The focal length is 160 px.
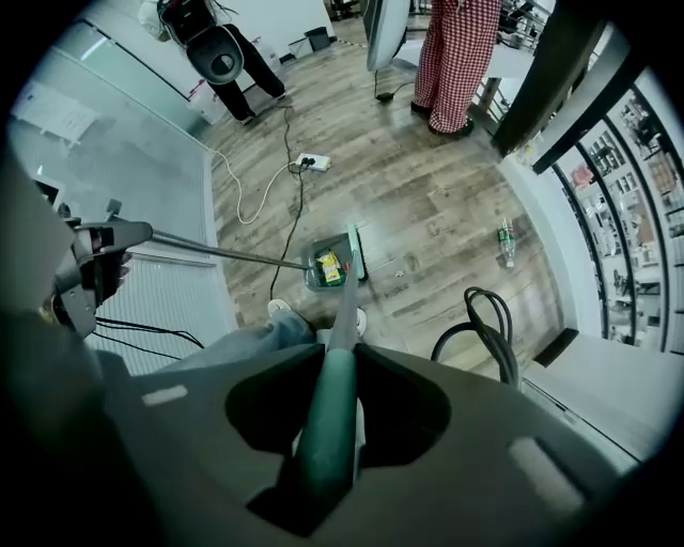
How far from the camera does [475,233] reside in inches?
23.39

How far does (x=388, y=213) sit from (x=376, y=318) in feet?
1.550

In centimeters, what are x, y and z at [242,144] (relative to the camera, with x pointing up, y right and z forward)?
(102.6, -84.2, 102.3)

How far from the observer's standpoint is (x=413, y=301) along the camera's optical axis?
2.092 ft

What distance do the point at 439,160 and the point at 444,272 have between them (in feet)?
1.856

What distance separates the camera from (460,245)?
1.996ft

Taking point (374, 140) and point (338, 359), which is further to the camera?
point (374, 140)

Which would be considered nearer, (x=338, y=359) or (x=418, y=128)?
(x=338, y=359)

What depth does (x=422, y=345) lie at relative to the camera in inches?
23.97

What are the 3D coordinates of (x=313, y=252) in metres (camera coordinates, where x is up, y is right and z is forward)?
(0.069, -0.137, 0.747)

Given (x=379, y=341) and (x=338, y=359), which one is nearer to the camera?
(x=338, y=359)

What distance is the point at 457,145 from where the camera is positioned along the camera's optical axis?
0.633 metres

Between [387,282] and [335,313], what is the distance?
270 millimetres

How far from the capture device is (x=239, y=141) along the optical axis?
1.039 m

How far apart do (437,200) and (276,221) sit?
825 mm

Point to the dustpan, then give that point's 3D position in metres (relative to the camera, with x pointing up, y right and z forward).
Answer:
(317,278), at (-0.049, -0.114, 0.728)

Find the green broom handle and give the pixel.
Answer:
(329, 395)

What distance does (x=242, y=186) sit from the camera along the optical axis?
3.105 ft

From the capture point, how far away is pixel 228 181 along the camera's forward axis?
1001 mm
